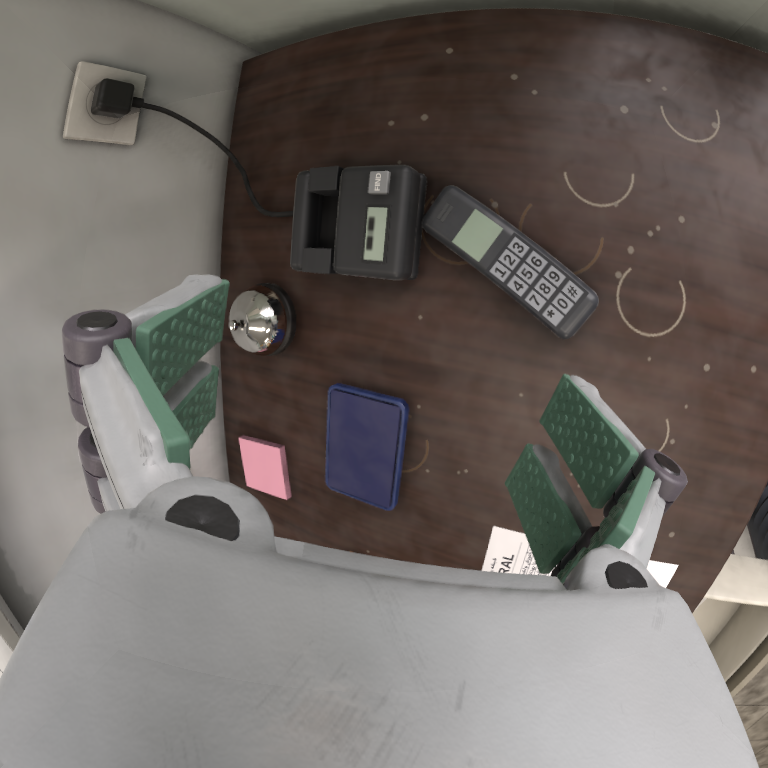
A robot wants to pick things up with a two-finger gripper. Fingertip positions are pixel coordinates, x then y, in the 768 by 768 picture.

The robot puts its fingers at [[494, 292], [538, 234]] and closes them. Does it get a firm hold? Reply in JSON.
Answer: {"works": true}

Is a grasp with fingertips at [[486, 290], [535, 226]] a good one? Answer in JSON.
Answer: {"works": true}

